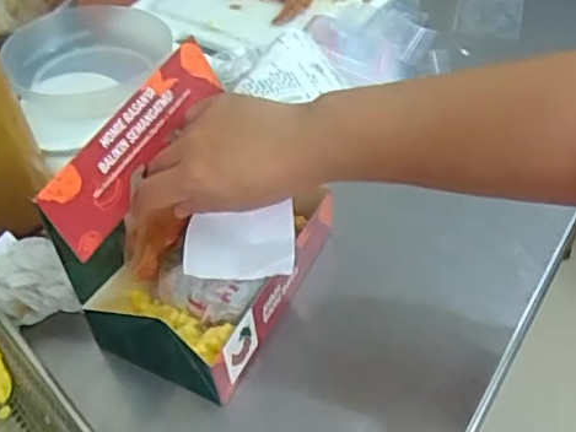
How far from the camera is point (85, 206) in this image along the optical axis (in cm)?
41.6

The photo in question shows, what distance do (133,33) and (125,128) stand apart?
12.22 inches

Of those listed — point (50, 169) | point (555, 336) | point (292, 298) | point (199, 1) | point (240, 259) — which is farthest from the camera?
point (555, 336)

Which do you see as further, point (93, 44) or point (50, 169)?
point (93, 44)

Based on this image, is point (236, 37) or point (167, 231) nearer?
point (167, 231)

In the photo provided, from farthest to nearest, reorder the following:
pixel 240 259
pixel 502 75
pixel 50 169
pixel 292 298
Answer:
pixel 50 169
pixel 292 298
pixel 240 259
pixel 502 75

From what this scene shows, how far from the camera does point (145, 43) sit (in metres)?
0.71

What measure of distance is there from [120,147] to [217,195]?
0.235 ft

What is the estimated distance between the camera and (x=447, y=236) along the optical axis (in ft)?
1.88

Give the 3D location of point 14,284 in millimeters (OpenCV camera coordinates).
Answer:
(-200, 50, 498)

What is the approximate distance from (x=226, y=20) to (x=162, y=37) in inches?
3.63

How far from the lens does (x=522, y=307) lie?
51.6 cm

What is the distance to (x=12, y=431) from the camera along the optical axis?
1.491 ft

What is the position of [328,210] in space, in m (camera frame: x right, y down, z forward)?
(0.033, -0.004, 0.554)

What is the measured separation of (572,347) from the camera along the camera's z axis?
4.622 ft

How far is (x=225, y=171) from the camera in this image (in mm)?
409

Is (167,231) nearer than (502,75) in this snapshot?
No

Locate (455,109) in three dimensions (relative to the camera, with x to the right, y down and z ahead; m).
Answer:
(0.094, -0.060, 0.390)

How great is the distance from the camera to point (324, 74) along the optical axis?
502 mm

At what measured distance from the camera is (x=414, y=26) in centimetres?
75.4

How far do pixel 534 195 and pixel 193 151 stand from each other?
0.669 feet

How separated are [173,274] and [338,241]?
14.7 cm

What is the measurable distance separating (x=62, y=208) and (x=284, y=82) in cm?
17.5
